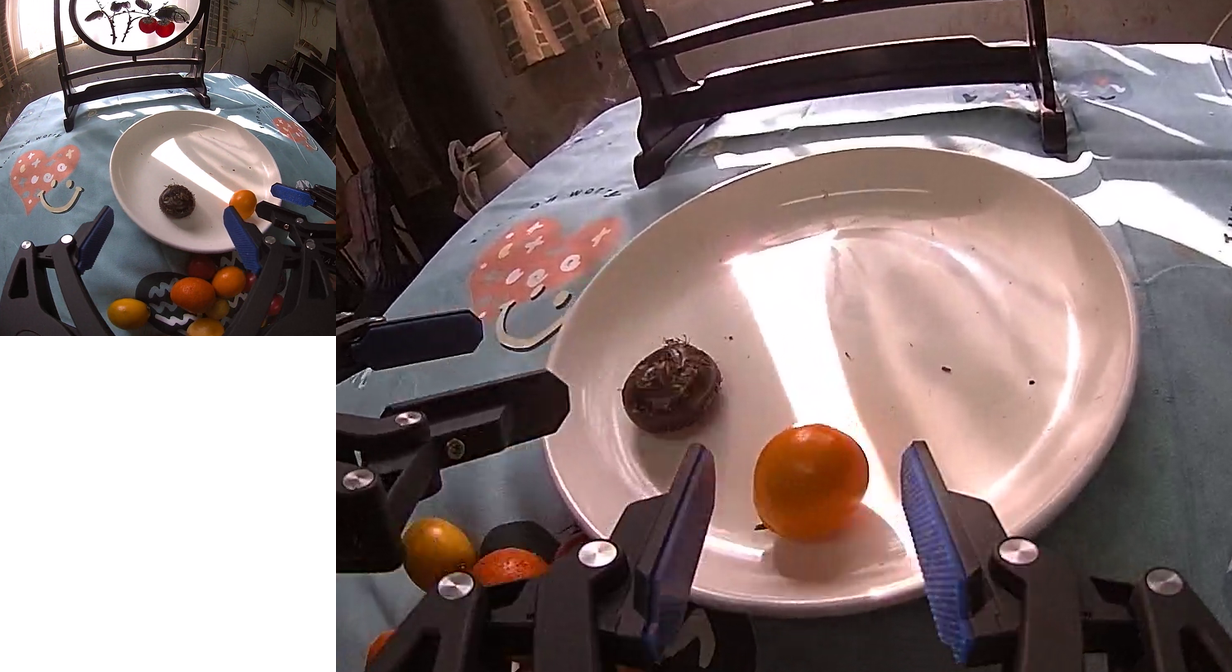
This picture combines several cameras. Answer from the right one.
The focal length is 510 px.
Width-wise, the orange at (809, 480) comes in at 3.4 cm.
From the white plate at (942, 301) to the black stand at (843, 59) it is 26.4 cm.
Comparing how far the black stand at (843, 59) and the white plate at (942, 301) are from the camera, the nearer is the white plate.
